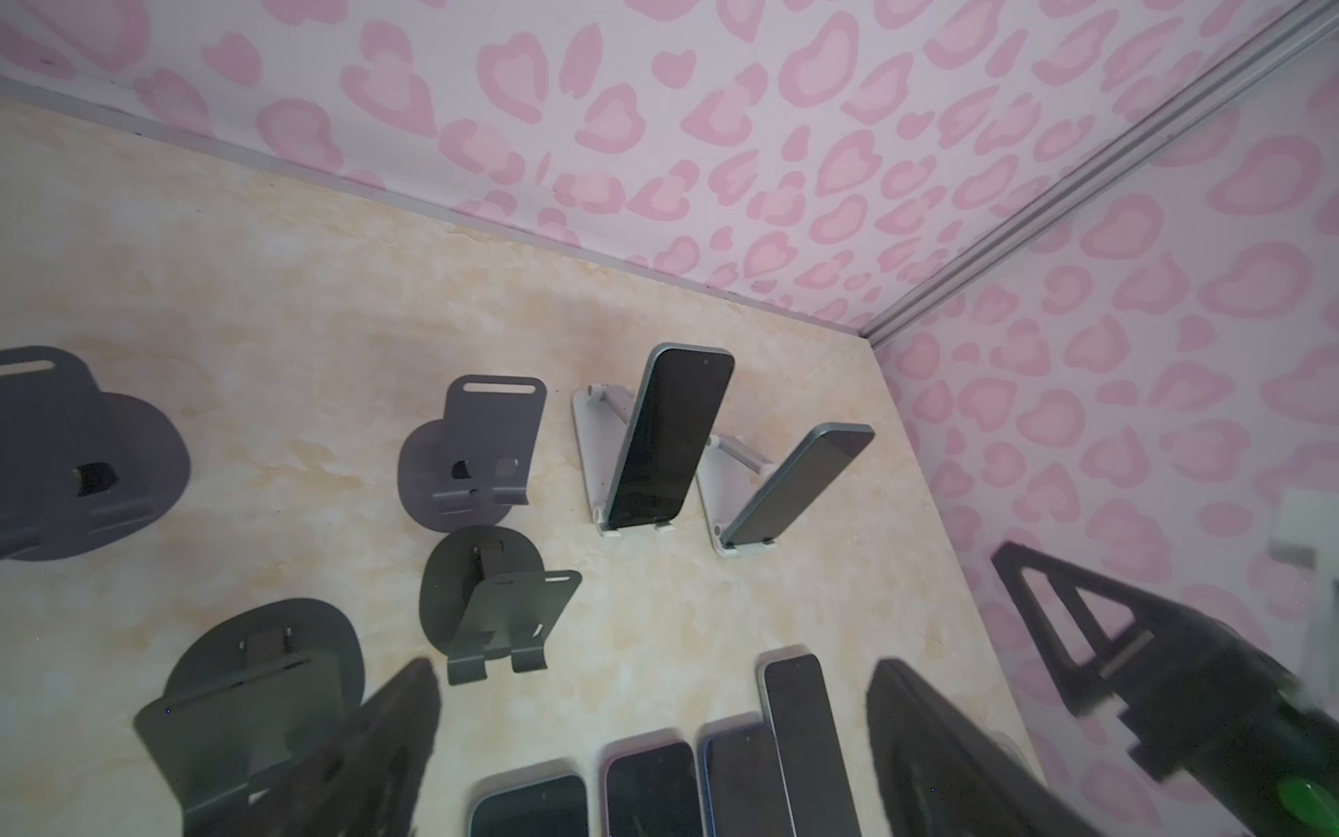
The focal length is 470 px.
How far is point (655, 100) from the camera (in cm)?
41.6
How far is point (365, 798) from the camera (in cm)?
7.1
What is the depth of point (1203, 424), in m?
0.492
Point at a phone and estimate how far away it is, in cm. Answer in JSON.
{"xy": [685, 376], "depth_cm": 32.2}
